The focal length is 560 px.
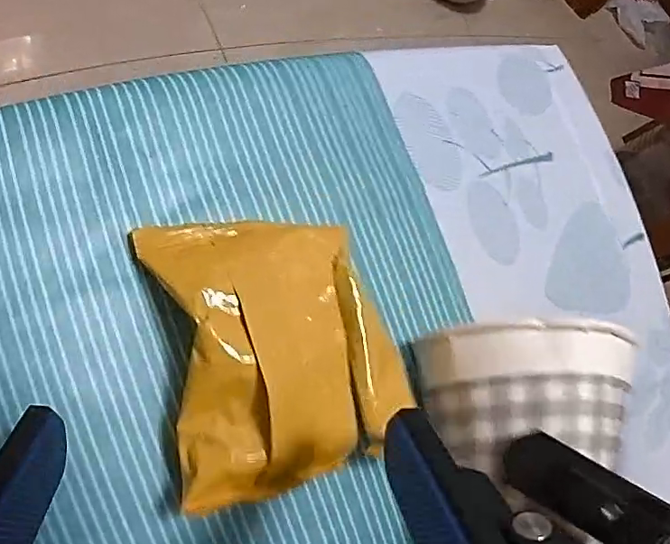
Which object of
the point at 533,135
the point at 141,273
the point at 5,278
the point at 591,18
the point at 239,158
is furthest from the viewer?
the point at 591,18

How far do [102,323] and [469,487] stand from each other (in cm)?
10.9

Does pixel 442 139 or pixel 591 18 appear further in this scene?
pixel 591 18

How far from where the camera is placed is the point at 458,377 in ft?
0.550

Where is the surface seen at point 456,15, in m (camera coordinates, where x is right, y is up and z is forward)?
(0.383, 0.739, 1.491)

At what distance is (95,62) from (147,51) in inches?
4.12

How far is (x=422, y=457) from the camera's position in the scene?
0.101 metres

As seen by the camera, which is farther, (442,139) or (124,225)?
(442,139)

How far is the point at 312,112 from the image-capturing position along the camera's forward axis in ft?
0.667

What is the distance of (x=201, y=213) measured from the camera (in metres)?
0.171

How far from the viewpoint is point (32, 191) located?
14.5 cm

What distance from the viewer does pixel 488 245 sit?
235 millimetres

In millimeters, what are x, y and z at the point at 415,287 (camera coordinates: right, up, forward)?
(30, -6, 207)

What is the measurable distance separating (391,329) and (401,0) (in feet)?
4.608

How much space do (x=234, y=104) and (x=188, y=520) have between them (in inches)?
5.43

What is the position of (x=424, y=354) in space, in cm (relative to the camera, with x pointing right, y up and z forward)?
(3.0, -2.7, 18.0)

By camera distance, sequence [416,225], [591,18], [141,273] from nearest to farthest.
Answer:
[141,273], [416,225], [591,18]

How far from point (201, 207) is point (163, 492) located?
0.291ft

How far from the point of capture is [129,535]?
137 mm

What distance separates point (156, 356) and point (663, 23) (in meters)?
3.030

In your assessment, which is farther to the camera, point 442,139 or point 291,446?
point 442,139

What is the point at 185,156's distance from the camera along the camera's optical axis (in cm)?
17.3

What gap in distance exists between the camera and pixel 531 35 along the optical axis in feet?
5.592
